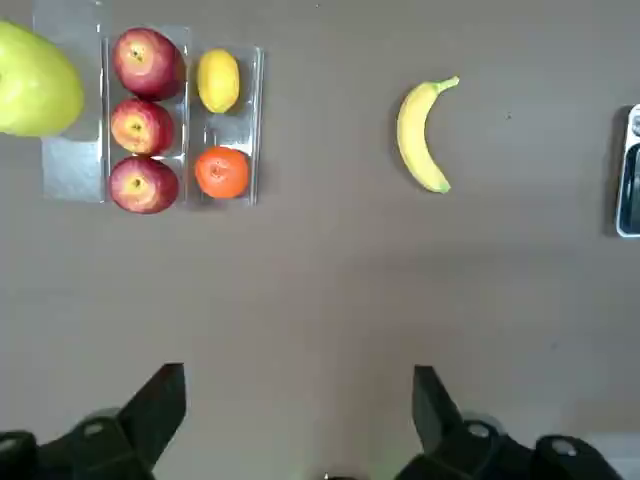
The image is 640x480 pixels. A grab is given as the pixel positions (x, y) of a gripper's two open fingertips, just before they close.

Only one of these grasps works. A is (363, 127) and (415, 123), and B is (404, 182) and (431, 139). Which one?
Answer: B

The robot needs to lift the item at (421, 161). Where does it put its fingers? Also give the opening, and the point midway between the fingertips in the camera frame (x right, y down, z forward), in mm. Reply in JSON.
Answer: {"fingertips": [[389, 133], [428, 135]], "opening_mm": 60, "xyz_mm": [135, -171, 598]}

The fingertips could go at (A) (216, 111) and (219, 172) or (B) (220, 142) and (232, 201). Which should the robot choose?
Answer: B

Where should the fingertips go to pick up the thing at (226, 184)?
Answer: [[223, 140], [226, 203]]

